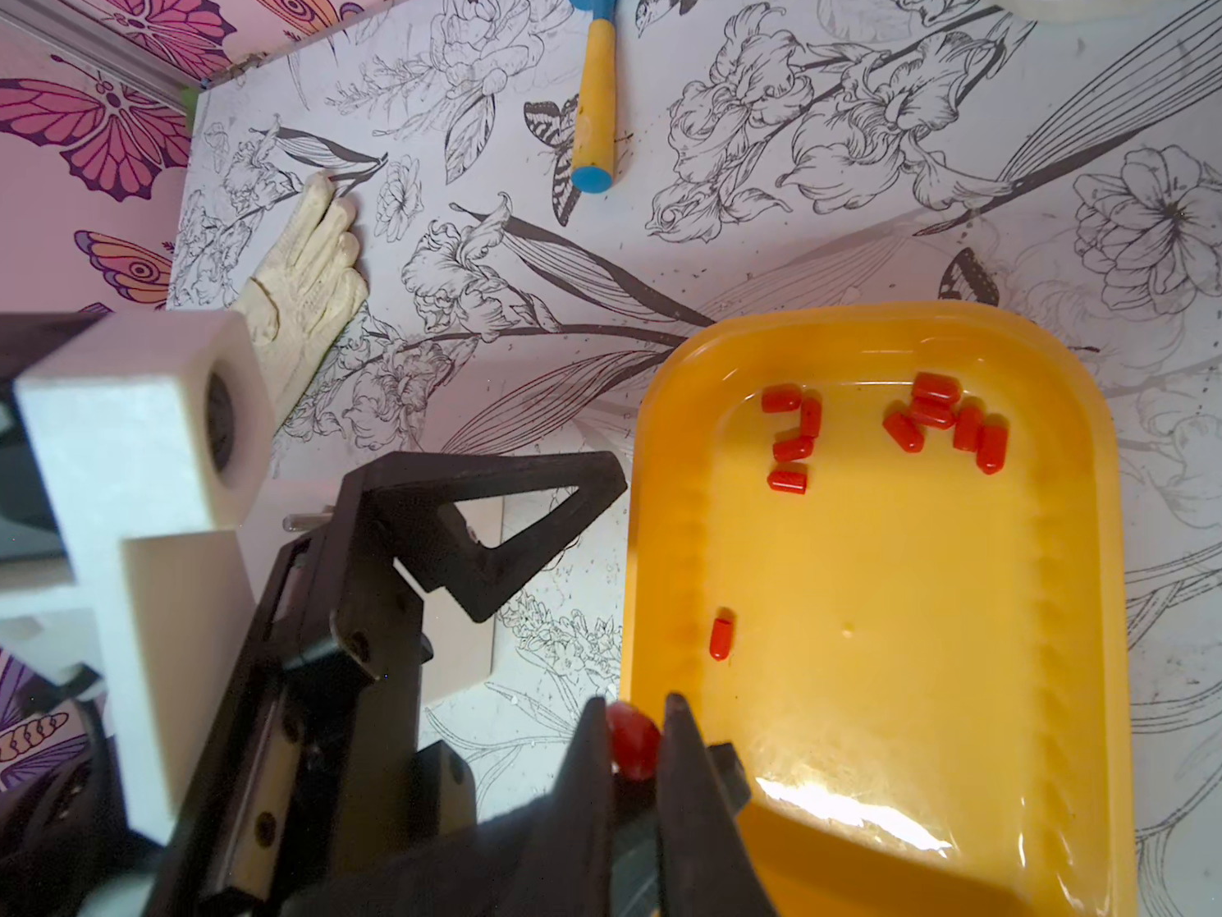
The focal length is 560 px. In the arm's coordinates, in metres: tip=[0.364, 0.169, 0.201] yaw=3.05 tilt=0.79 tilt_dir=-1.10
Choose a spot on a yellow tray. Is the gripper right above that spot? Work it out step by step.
Yellow tray: at (916, 696)
Spot straight below the gripper: (826, 600)
Offset right in the picture ~ 0.034 m
Offset up in the picture ~ -0.035 m
Picture right, in the arm's axes = (cos(yaw), sin(yaw)) = (cos(3.05), sin(3.05)) = (-0.996, 0.091)
Picture up, in the arm's axes = (-sin(yaw), cos(yaw)) = (-0.091, -0.996)
Move = offset right * picture right + offset up * picture up = 0.034 * (-0.996, 0.091) + (-0.035) * (-0.091, -0.996) = (-0.031, 0.038) m
New position = tip + move = (0.364, 0.169) + (-0.031, 0.038) = (0.333, 0.207) m
Length of the move = sqrt((-0.031)**2 + 0.038**2) = 0.049 m
Lined up (within 0.02 m)? 0.049 >= 0.02, so no
